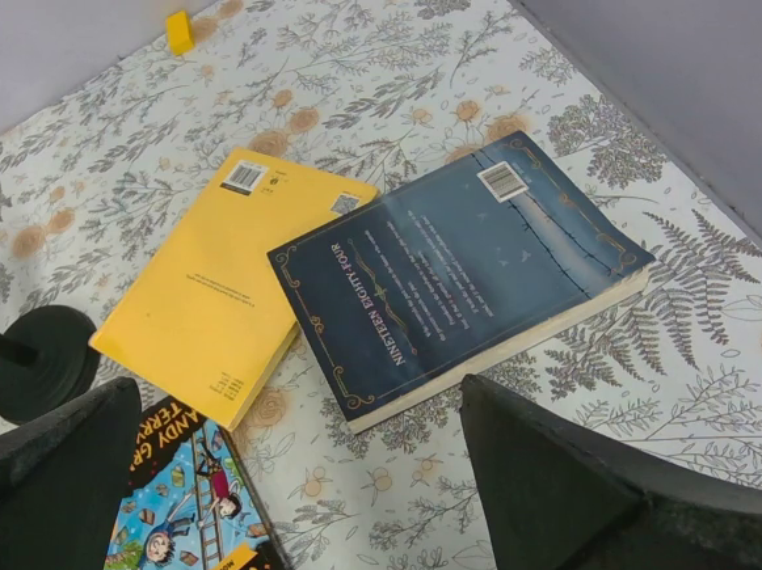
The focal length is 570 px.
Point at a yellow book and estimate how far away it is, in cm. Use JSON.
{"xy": [232, 281], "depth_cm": 43.7}
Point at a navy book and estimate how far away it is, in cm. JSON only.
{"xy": [455, 269], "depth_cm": 37.6}
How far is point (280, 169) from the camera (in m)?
0.477
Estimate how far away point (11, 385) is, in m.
0.479
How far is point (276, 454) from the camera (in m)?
0.397
